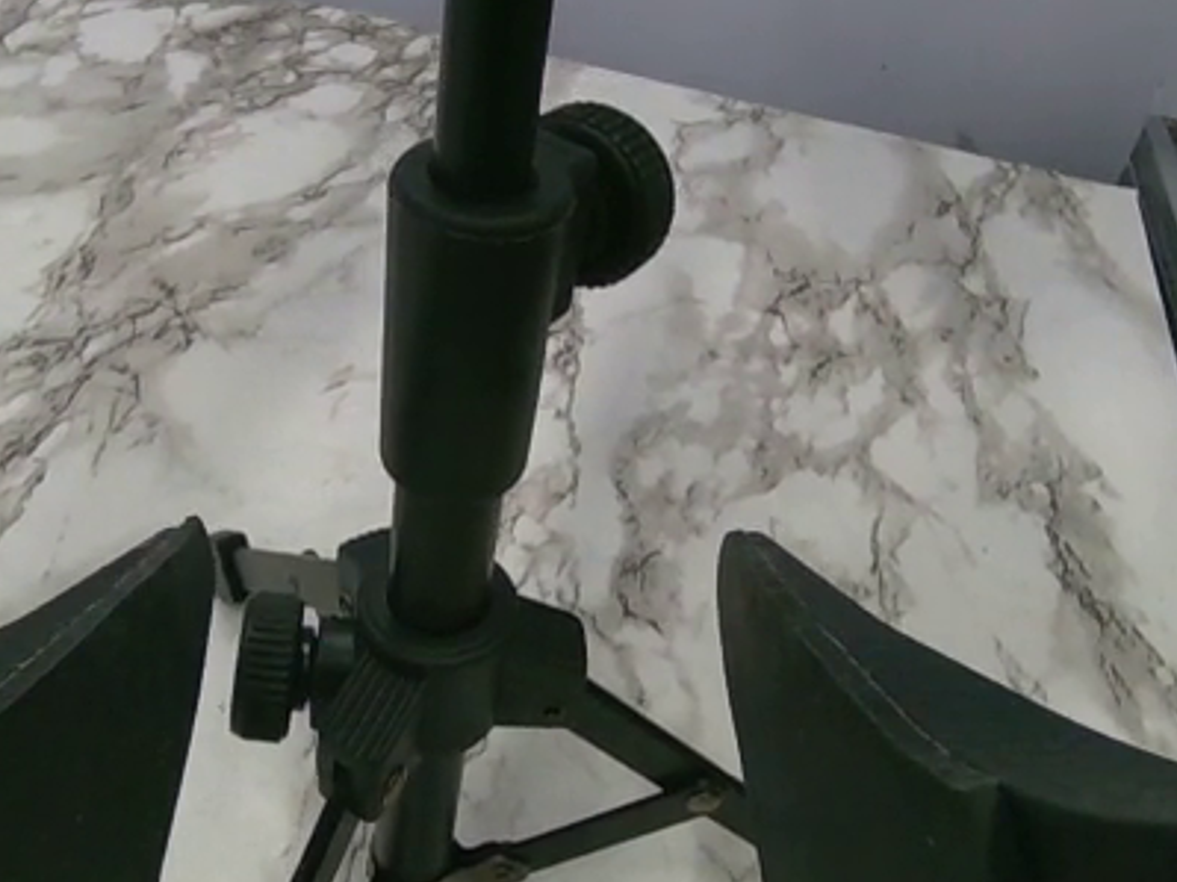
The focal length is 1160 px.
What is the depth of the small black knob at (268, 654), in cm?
16.6
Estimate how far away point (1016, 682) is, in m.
0.284
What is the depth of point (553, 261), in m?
0.121
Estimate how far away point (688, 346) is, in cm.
37.3
